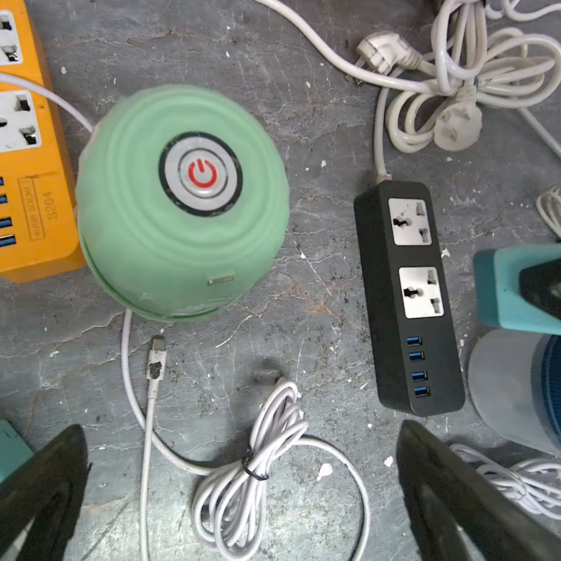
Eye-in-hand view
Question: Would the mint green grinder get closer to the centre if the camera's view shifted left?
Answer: yes

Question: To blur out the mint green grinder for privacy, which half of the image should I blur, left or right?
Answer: left

